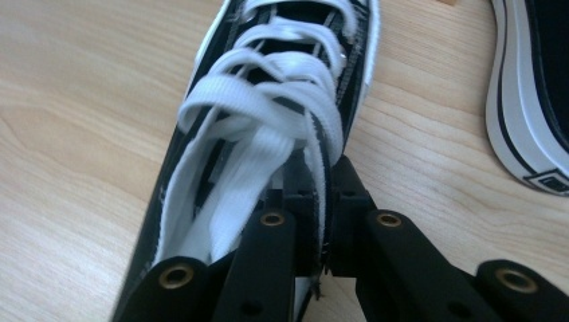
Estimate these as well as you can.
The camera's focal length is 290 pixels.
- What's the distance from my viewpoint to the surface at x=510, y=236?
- 14.8cm
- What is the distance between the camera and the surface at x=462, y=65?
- 18.2cm
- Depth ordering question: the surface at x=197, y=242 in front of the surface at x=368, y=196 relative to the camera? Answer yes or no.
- no
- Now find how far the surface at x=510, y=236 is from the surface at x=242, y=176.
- 14.0cm
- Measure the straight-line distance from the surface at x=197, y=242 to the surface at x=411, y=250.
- 8.4cm
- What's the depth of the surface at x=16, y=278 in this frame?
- 13.8cm
